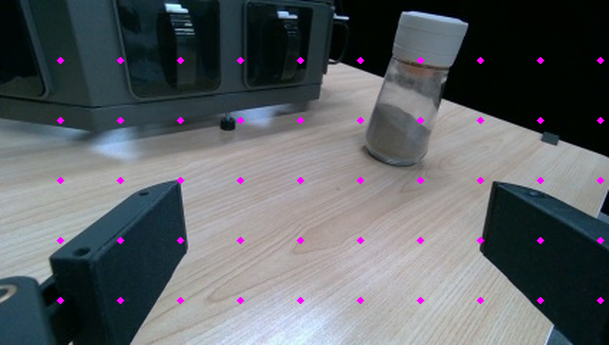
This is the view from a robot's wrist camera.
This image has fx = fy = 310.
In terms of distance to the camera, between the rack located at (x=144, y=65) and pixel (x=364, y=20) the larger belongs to pixel (x=364, y=20).
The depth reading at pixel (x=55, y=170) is 24.3 cm.
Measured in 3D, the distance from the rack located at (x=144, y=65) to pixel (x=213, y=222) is 15.5 cm.
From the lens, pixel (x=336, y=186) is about 27.9 cm away.
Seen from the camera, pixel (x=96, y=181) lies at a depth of 23.8 cm.
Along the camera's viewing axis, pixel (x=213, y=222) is 21.5 cm out.
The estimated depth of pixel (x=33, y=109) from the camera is 26.4 cm.
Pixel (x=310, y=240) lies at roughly 21.4 cm from the camera.
